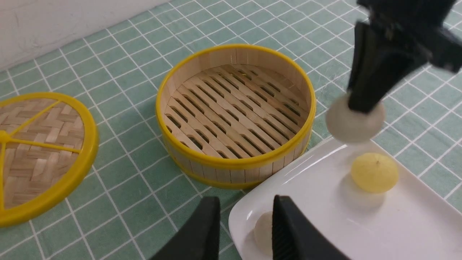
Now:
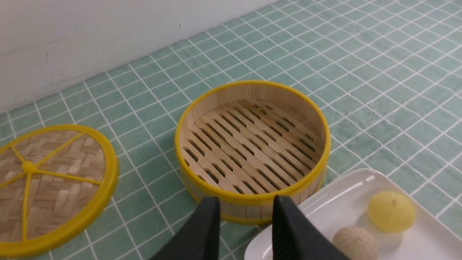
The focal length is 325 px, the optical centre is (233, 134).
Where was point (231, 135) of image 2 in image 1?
[214, 101]
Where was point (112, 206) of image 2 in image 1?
[93, 174]
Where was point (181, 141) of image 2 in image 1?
[163, 108]
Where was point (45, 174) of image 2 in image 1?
[21, 143]
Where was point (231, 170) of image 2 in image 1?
[215, 136]
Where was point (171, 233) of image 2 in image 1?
[155, 199]
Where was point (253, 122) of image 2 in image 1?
[237, 88]
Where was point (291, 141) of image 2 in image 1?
[276, 106]
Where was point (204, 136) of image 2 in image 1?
[186, 102]
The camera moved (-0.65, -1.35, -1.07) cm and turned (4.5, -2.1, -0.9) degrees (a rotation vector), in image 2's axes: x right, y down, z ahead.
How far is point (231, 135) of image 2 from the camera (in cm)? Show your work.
Same point in image 1: (214, 101)
Lens distortion: small
Corrected for the turn = (214, 101) rotated by (-4.5, 2.1, 0.9) degrees = (226, 126)
Parallax in y = 126 − 135 = -9 px, too small to triangulate
Depth by eye ≈ 51.6 cm
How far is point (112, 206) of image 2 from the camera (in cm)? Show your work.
Same point in image 1: (93, 174)
Lens distortion: small
Corrected for the turn = (93, 174) rotated by (-4.5, 2.1, 0.9) degrees = (104, 197)
Parallax in y = 197 − 206 = -9 px, too small to triangulate
Depth by eye ≈ 46.3 cm
